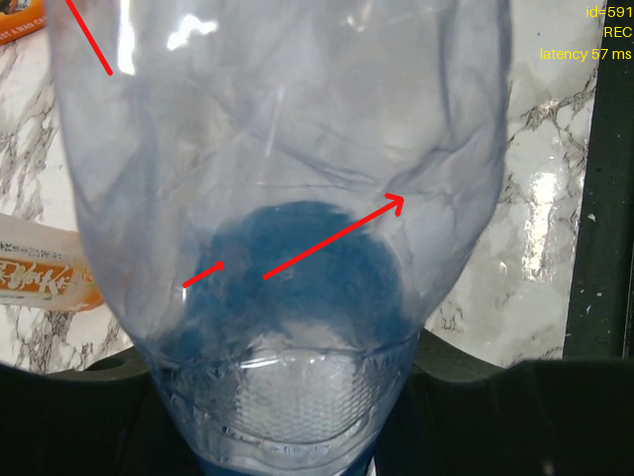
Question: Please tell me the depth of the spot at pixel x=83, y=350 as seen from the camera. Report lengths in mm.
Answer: roughly 330 mm

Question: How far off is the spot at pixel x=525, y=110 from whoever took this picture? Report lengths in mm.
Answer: roughly 279 mm

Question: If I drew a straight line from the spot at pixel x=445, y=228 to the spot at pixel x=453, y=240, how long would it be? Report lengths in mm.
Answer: roughly 11 mm

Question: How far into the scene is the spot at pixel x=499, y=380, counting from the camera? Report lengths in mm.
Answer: roughly 38 mm

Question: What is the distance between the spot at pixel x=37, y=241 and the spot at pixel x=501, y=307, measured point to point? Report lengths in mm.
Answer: roughly 317 mm

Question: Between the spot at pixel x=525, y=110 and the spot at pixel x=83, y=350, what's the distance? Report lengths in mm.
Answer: roughly 403 mm

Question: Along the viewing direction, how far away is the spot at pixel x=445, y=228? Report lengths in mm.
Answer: roughly 283 mm

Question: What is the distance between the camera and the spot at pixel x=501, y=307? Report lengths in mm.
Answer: roughly 256 mm

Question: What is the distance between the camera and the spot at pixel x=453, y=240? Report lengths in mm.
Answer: roughly 280 mm

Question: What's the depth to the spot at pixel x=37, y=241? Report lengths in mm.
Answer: roughly 263 mm

